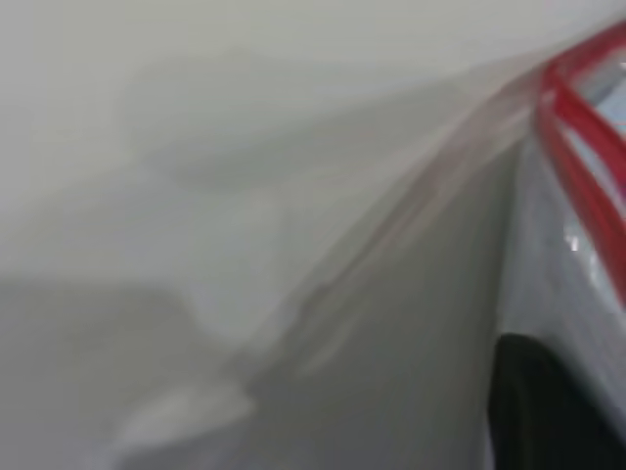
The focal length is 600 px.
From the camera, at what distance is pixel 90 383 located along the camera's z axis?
0.419ft

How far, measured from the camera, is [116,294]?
0.134 meters

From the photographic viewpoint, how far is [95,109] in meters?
0.139

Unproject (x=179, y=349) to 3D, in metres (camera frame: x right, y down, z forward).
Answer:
(-0.033, 0.025, 0.140)

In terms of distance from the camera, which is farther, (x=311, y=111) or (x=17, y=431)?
(x=311, y=111)

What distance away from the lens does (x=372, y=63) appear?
0.187 metres

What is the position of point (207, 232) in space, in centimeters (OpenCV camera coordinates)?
(-2.8, -0.2, 14.9)

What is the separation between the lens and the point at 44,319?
0.125 metres

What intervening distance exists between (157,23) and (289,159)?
0.155ft

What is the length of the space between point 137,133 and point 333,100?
2.36 inches

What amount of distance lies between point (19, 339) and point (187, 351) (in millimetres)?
35

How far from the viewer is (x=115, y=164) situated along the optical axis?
0.139 metres

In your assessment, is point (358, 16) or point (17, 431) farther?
point (358, 16)

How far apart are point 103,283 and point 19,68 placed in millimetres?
50

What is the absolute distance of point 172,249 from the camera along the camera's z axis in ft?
0.469

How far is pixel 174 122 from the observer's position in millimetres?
149
